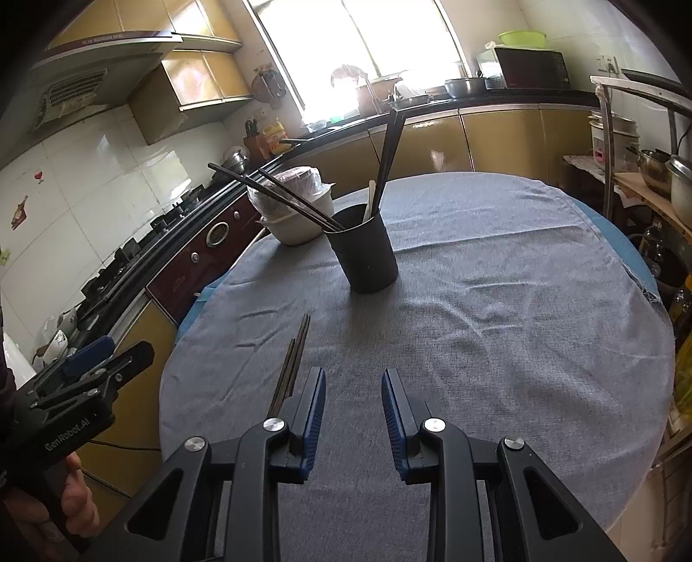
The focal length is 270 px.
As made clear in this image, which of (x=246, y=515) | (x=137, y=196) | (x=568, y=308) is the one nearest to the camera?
(x=246, y=515)

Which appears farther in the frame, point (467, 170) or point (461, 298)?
point (467, 170)

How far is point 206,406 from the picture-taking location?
0.32 meters

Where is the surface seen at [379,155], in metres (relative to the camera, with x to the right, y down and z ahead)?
(0.134, -0.686, 1.079)

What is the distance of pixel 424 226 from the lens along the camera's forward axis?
454 mm

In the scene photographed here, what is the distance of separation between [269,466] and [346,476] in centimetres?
17.5

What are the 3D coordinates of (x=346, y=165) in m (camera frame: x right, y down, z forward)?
(-0.021, -0.659, 1.134)

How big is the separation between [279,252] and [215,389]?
0.36 m

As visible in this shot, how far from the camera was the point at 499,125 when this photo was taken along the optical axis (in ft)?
2.80

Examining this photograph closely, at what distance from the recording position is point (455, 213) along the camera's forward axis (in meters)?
0.45

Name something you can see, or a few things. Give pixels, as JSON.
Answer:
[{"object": "window", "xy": [358, 39]}]

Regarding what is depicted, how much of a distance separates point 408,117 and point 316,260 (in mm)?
908

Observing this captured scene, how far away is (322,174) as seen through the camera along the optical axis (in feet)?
3.87

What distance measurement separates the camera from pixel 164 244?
1.725 feet

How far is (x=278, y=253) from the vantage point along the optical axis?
60.0cm

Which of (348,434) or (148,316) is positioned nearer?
(348,434)

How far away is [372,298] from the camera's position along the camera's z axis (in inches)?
14.24

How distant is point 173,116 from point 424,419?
147.2cm
